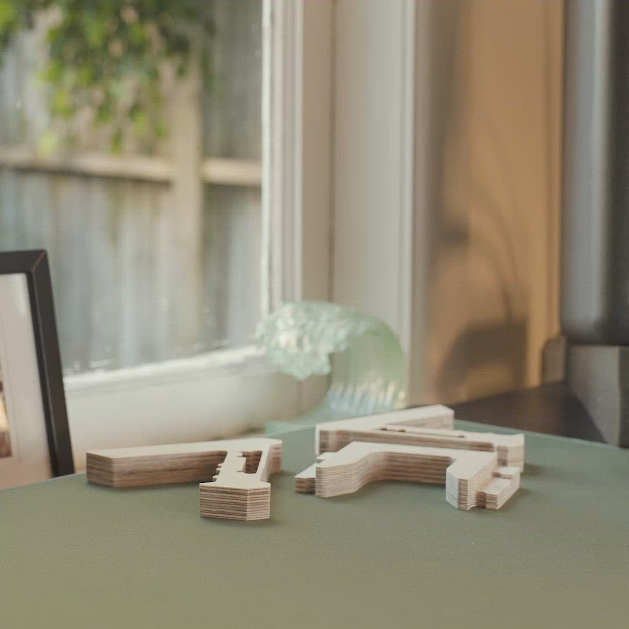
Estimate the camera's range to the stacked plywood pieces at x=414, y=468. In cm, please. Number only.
93
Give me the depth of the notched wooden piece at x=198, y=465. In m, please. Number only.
0.93
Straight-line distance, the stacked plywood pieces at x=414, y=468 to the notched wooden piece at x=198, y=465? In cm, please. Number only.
14
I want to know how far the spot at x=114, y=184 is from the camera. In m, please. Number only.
1.19
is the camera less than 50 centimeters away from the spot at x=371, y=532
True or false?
false
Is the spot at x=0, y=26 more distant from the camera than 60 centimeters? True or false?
true
